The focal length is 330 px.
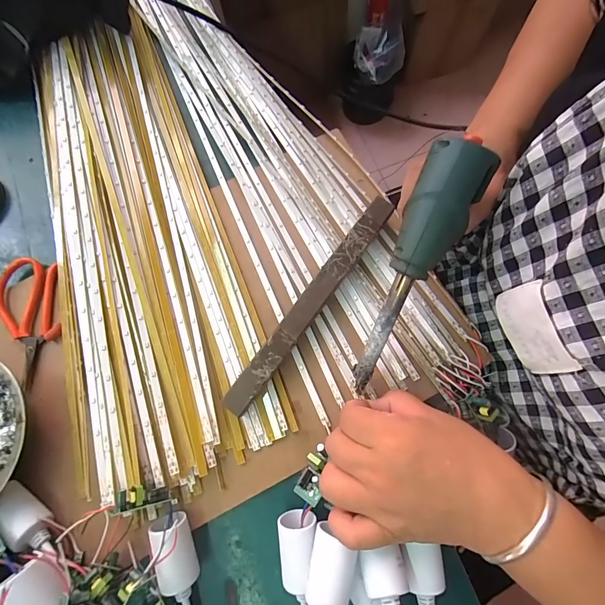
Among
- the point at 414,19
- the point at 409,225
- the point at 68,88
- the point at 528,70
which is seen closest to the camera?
the point at 409,225

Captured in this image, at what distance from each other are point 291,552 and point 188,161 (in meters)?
0.343

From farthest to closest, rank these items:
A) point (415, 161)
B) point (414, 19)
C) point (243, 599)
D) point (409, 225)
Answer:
1. point (415, 161)
2. point (414, 19)
3. point (243, 599)
4. point (409, 225)

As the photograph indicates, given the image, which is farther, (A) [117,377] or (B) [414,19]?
(B) [414,19]

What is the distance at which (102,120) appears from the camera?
1.115 ft

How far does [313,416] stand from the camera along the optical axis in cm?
26.9

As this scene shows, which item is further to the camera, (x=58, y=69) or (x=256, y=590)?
(x=58, y=69)

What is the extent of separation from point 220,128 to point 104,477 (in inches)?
12.77

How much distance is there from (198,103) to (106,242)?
169mm

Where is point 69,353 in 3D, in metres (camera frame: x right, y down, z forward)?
(-0.199, 0.044, 0.287)

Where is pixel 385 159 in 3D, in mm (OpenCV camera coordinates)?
(270, -460, 1081)

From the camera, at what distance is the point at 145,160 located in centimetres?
33.5

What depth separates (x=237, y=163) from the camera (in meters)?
0.332

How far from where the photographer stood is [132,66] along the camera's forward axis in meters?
0.350

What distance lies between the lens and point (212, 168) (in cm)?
33.5

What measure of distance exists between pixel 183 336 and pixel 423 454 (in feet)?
0.669

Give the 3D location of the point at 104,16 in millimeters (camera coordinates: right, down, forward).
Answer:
(-208, -300, 359)

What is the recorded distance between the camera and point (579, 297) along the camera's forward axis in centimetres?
18.6

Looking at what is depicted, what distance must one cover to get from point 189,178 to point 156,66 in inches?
5.73

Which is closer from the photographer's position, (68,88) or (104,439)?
(104,439)

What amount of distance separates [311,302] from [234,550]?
0.198 meters

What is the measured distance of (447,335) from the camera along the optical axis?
0.277 metres

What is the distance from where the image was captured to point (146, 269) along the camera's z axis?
301 mm
